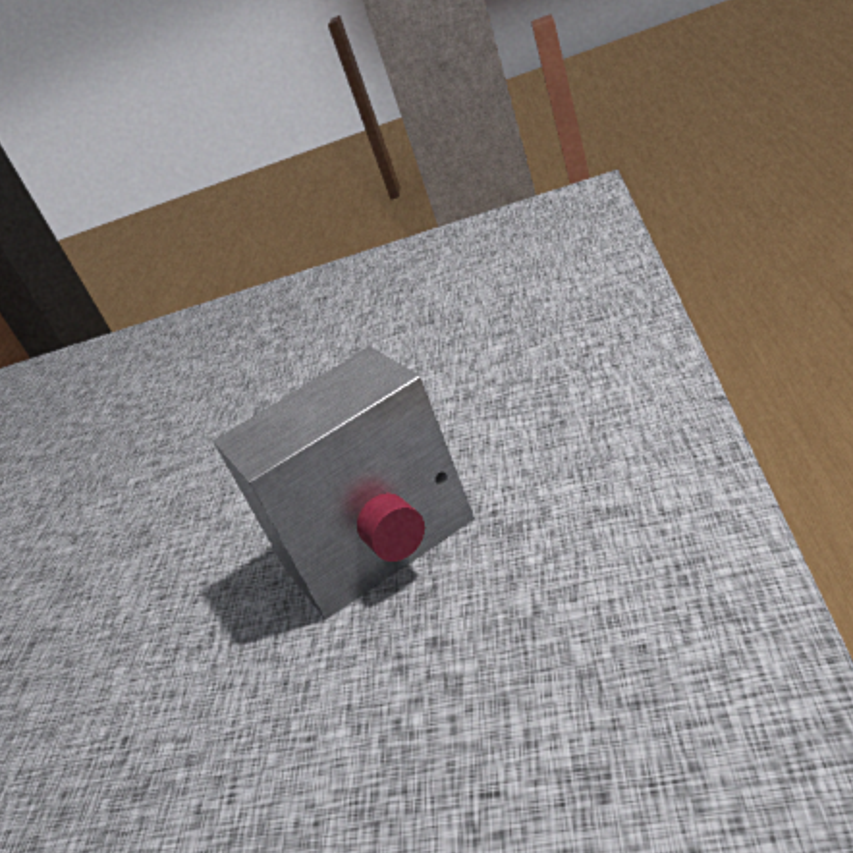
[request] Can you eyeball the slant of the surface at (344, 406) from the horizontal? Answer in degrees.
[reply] roughly 0 degrees
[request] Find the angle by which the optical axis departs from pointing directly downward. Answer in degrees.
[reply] roughly 58 degrees
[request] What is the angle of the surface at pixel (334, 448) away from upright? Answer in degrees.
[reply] roughly 0 degrees
